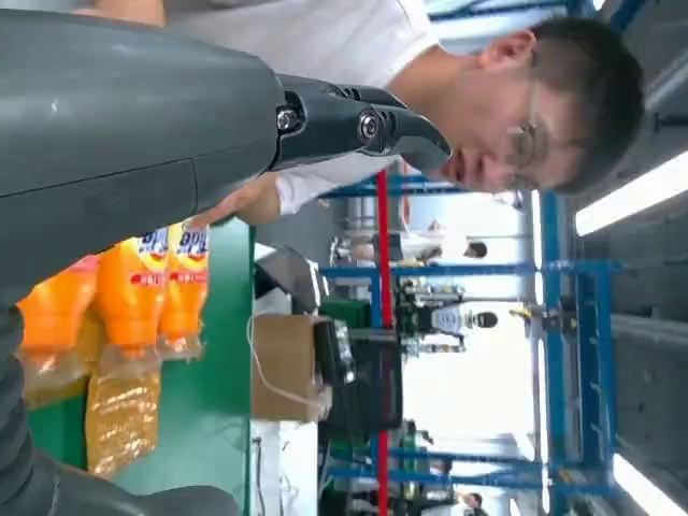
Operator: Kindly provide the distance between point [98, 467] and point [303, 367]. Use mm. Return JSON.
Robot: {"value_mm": 421}
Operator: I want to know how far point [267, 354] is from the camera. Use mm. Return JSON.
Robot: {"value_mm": 851}
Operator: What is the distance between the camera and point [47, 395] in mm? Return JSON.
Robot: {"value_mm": 416}
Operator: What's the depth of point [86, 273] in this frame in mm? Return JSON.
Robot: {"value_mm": 381}
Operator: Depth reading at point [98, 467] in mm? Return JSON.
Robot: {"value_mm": 467}
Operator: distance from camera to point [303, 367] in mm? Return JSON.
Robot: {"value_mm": 847}
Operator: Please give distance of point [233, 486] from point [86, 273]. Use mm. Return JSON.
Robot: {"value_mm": 538}
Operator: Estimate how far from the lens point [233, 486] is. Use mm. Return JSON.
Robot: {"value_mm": 768}
